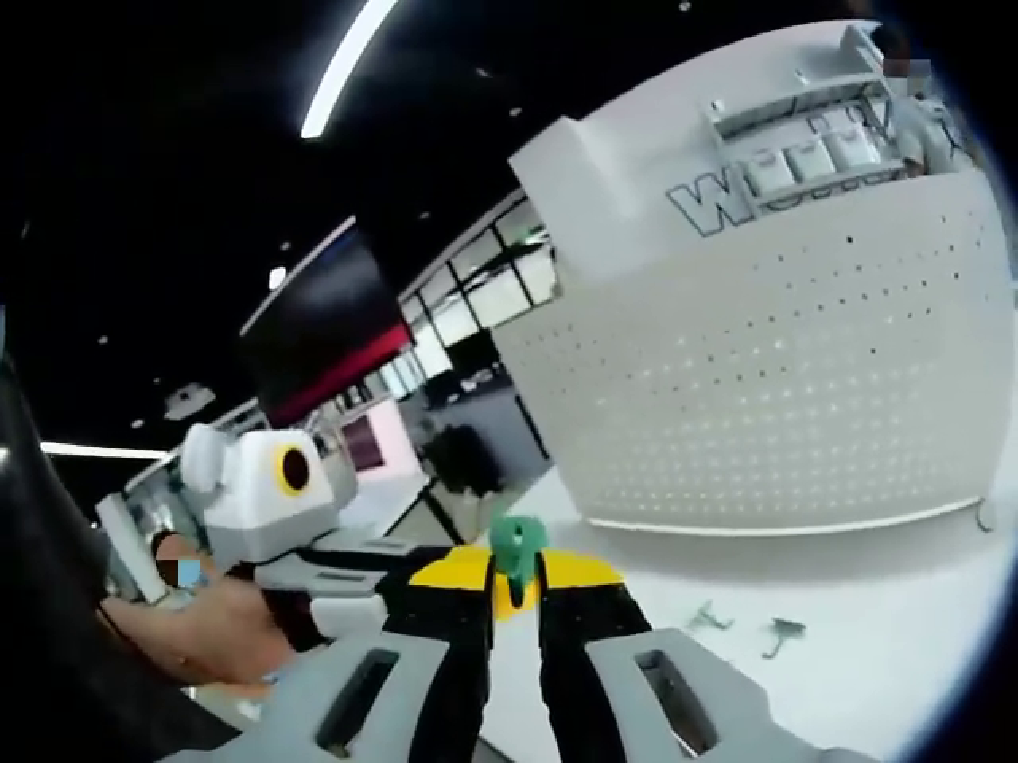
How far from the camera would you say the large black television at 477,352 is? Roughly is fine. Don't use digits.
Three thousand two hundred eighteen millimetres.
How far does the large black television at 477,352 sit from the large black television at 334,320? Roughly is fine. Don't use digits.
Two thousand five hundred thirty-two millimetres.
